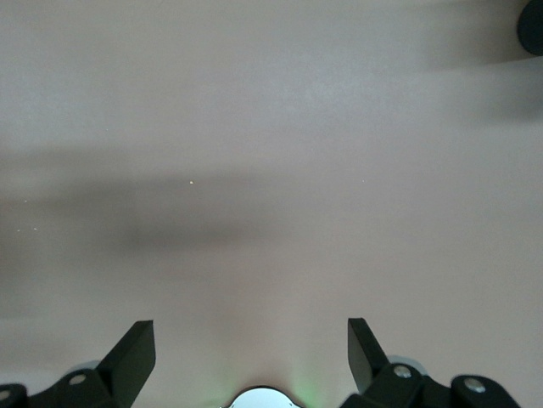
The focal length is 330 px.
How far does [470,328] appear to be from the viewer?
2.216 feet

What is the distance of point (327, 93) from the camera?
1.857ft

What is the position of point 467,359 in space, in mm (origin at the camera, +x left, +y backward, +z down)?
(-413, -694, 330)

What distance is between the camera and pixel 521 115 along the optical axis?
57.4 cm

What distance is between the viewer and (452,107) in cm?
57.1

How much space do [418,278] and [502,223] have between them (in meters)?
0.19

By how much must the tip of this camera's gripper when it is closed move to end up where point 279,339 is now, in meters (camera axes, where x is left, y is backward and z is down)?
(-0.023, -0.518, 0.219)

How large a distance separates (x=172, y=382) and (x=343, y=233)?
0.49m

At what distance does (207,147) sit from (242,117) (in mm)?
82

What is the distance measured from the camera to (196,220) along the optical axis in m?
0.62

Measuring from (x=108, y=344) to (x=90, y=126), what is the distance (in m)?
0.45

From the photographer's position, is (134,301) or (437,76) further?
(134,301)

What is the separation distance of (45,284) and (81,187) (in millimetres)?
221

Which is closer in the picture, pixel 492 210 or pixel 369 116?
pixel 369 116

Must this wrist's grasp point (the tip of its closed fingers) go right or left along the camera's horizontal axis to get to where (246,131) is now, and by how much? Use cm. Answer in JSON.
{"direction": "left", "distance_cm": 3.7}

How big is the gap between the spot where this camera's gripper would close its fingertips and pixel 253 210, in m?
0.46

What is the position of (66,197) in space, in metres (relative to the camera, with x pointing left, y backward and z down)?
(0.387, -0.608, -0.014)

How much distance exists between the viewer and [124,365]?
11.9 cm

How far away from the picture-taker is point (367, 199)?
61.0cm

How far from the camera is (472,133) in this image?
582 millimetres

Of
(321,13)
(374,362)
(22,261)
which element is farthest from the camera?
(22,261)

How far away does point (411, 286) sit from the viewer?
0.65 meters

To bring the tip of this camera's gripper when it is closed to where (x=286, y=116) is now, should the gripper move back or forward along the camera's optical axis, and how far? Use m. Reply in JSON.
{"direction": "forward", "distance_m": 0.411}

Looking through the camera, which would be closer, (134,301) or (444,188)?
(444,188)

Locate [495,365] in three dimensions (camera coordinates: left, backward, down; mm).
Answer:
(-476, -696, 342)

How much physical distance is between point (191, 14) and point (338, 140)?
1.059ft

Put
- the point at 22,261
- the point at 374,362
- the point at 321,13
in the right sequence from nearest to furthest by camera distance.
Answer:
the point at 374,362 < the point at 321,13 < the point at 22,261
